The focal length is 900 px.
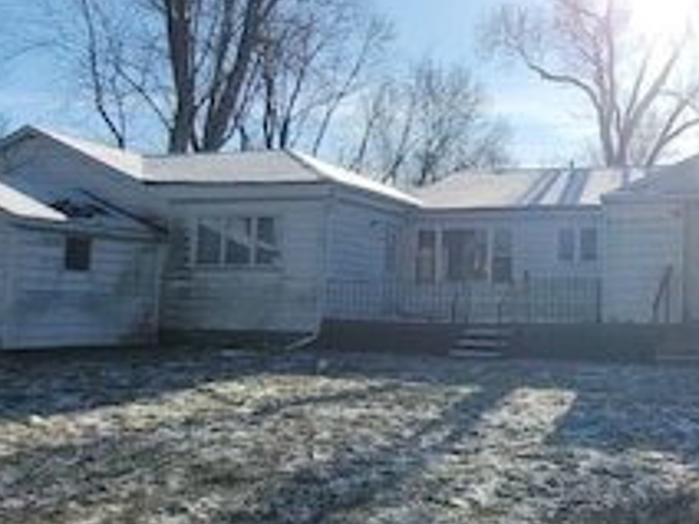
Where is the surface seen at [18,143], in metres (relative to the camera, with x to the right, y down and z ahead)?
(-6.45, -2.47, 20.87)

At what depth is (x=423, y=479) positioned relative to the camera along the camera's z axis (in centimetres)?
704

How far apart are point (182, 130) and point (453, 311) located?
1495cm

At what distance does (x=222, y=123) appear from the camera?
3217 cm

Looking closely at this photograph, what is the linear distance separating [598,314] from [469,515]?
459 inches

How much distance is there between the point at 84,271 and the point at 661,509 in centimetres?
1387

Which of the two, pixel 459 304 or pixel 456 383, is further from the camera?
pixel 459 304

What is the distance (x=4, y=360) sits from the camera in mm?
15518

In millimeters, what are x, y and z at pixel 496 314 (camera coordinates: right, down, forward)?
(3091, 1091, 18570)

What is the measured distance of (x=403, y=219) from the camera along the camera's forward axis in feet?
68.1

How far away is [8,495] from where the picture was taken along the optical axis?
23.0ft

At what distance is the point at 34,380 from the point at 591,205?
10.7 meters

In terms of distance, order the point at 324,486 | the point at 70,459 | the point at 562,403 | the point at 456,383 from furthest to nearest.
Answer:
the point at 456,383, the point at 562,403, the point at 70,459, the point at 324,486

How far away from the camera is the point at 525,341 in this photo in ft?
53.2

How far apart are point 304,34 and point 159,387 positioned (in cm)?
2456

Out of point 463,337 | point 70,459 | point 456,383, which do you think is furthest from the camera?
point 463,337

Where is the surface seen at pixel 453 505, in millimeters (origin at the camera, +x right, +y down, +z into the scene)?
(745, 1678, 6271)

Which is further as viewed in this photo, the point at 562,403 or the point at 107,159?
the point at 107,159

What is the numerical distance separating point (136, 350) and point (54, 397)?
19.9 feet

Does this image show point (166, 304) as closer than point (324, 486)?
No

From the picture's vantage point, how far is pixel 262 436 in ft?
29.5

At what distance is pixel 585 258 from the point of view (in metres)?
18.6

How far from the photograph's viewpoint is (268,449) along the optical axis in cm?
833
